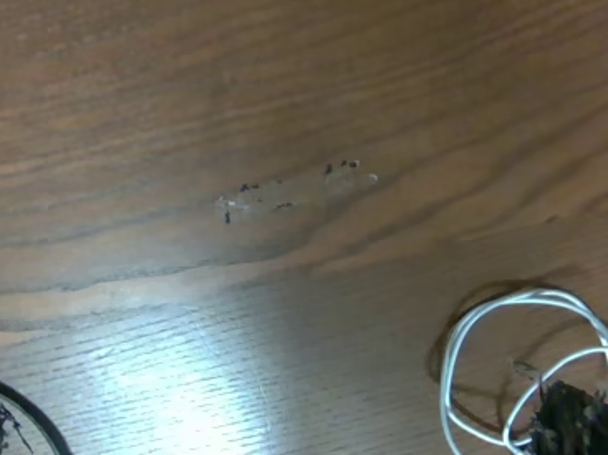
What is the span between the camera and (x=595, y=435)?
82 millimetres

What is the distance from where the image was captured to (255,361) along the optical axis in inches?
11.26

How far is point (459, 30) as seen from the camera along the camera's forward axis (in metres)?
0.26

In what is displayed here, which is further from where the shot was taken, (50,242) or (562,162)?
(562,162)

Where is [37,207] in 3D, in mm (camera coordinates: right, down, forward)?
(-129, -10, 249)

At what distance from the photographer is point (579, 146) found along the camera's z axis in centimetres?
28.4

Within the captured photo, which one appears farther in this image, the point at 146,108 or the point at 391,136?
the point at 391,136

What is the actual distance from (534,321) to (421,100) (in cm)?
13.9

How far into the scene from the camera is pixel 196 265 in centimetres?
26.8

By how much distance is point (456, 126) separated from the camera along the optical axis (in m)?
0.27

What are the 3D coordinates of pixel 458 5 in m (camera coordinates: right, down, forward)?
(0.071, -0.103, 0.258)

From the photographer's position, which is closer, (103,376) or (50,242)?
(50,242)

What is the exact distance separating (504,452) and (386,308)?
4.80 inches

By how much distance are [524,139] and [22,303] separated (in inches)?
10.44

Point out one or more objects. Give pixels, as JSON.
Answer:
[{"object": "white cable", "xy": [525, 295]}]

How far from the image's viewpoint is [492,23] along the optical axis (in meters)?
0.26

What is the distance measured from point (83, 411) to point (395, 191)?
20.2 centimetres

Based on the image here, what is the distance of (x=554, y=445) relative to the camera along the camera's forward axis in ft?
0.30
